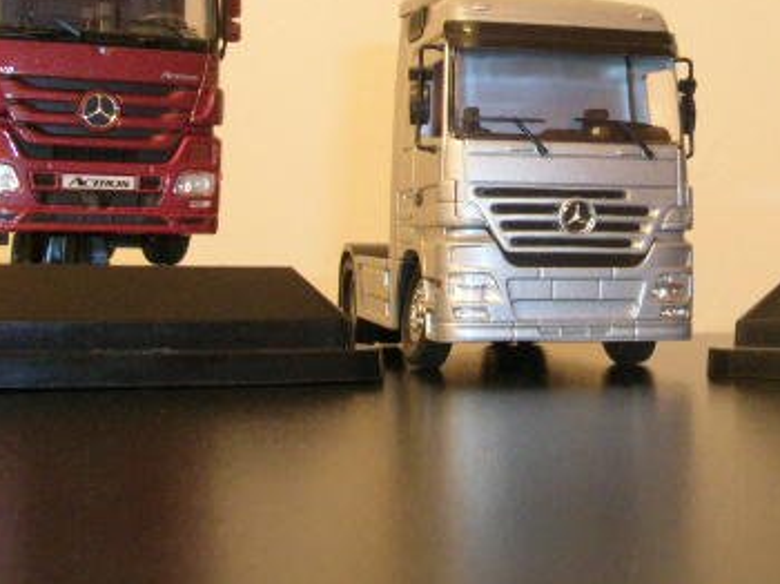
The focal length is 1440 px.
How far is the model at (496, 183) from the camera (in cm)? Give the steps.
Edge pixels: (437, 0), (437, 371)
Actual size ≈ 9.9 cm
Size in the image = 371 - 0 = 371 px
Distance from the camera = focal length × actual size / size in the image = 1440 × 9.9 / 371 = 38.4 cm
